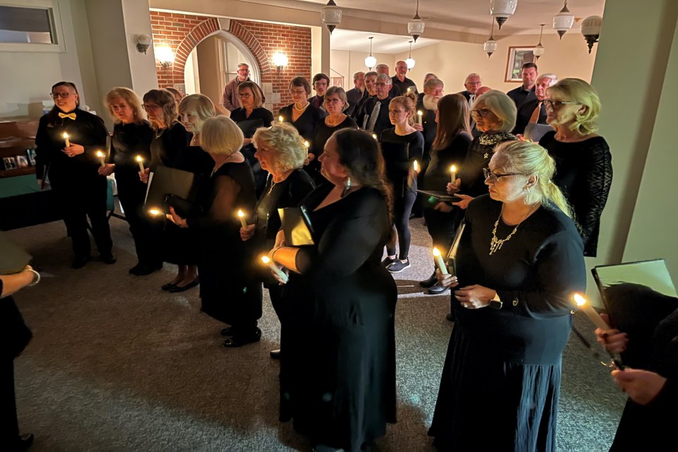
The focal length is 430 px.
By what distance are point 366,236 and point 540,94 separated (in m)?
4.41

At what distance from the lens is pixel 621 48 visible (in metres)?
2.89

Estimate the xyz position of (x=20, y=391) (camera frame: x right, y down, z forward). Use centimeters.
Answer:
(-185, 96, 248)

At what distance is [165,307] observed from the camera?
3.41 metres

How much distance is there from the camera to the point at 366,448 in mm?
2057

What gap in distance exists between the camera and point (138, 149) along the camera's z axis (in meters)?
3.58

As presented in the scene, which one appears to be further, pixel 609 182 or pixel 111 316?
pixel 111 316

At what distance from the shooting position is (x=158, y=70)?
294 inches

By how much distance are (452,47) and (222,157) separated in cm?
1534

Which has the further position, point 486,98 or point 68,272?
point 68,272

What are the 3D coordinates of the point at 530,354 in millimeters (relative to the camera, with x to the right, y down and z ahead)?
(711, 476, 1589)

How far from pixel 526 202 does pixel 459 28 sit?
43.6 ft

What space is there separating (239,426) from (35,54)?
6.01 metres

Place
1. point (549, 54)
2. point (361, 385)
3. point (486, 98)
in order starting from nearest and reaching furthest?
point (361, 385) → point (486, 98) → point (549, 54)

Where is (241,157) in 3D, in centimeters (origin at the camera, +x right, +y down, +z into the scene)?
(-58, -41, 252)

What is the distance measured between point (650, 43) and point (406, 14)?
8.89m

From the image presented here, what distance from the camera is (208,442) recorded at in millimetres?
2137

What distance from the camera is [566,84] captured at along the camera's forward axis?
226 centimetres

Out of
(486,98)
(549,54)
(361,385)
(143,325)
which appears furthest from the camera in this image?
(549,54)

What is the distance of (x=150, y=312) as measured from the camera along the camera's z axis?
3.34m

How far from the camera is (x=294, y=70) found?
30.7 feet

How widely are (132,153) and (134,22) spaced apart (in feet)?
11.1
